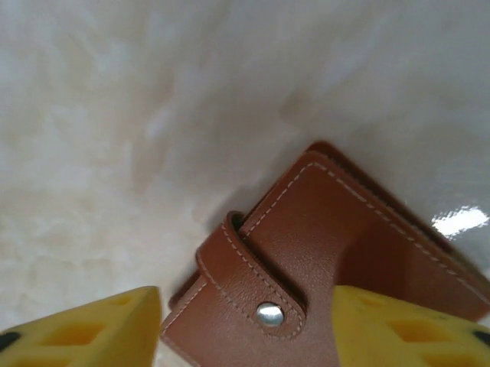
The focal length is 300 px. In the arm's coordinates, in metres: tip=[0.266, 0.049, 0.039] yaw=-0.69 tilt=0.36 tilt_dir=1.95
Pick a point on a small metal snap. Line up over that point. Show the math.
Small metal snap: at (269, 313)
Spot straight below the gripper: (255, 284)
Gap right in the picture ≈ 0.005 m
Gap up in the picture ≈ -0.010 m
Picture right, in the arm's axes = (cos(yaw), sin(yaw)) = (cos(-0.69), sin(-0.69)) = (0.771, -0.637)
Picture up, in the arm's axes = (-sin(yaw), cos(yaw)) = (0.637, 0.771)
Move = gap right · picture right + gap up · picture up = 0.005 · (0.771, -0.637) + (-0.010) · (0.637, 0.771) = (-0.003, -0.011) m
Goal = tip + move = (0.266, 0.049) + (-0.003, -0.011) = (0.263, 0.038) m
Distance to move = √((-0.003)² + (-0.011)²) = 0.011 m
Lined up to begin with (within 0.02 m)? 0.011 < 0.02, so yes
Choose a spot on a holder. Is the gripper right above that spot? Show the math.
Holder: at (321, 252)
Spot straight below the gripper: (255, 284)
Gap right in the picture ≈ 0.020 m
Gap up in the picture ≈ 0.013 m
Picture right, in the arm's axes = (cos(yaw), sin(yaw)) = (cos(-0.69), sin(-0.69)) = (0.771, -0.637)
Picture up, in the arm's axes = (-sin(yaw), cos(yaw)) = (0.637, 0.771)
Move = gap right · picture right + gap up · picture up = 0.020 · (0.771, -0.637) + 0.013 · (0.637, 0.771) = (0.024, -0.003) m
Goal = tip + move = (0.266, 0.049) + (0.024, -0.003) = (0.290, 0.046) m
Distance to move = √(0.024² + (-0.003)²) = 0.024 m
Lined up (within 0.02 m)? 0.024 ≥ 0.02, so no
